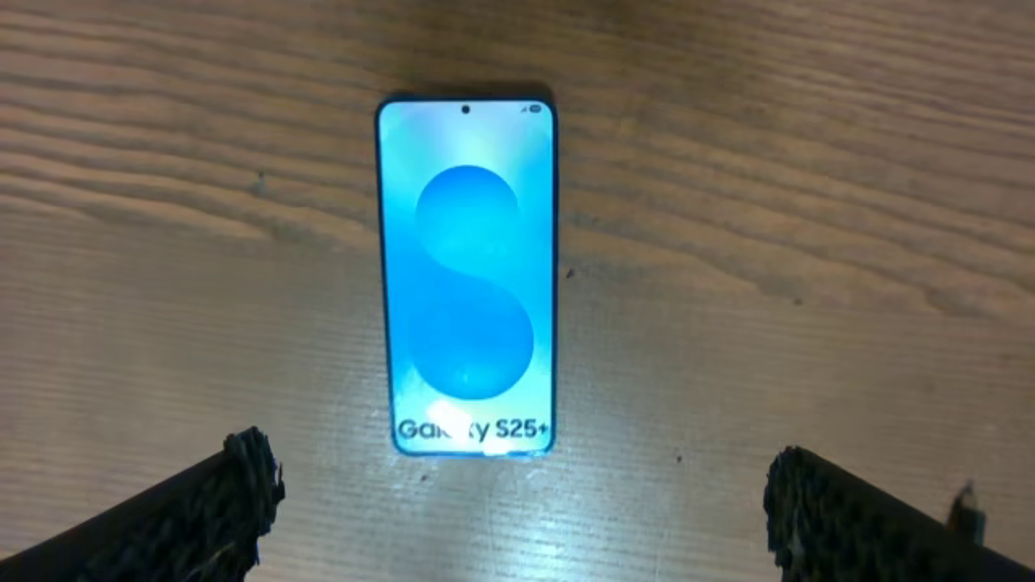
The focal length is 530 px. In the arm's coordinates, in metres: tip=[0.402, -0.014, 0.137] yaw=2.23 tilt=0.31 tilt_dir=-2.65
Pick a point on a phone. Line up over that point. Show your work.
Phone: at (464, 147)
Spot straight below the gripper: (503, 322)
Error right in the image ≈ -0.016 m
Error up in the image ≈ 0.073 m
Image right, in the arm's axes = (cos(yaw), sin(yaw)) = (cos(2.23), sin(2.23)) = (-0.612, 0.790)
Image up, in the arm's axes = (-sin(yaw), cos(yaw)) = (-0.790, -0.612)
Move = error right × image right + error up × image up = -0.016 × (-0.612, 0.790) + 0.073 × (-0.790, -0.612) = (-0.048, -0.057) m
New position = tip + move = (0.402, -0.014) + (-0.048, -0.057) = (0.354, -0.071) m
Distance to move = √((-0.048)² + (-0.057)²) = 0.075 m
Lined up before moving (within 0.02 m)? 0.075 ≥ 0.02, so no
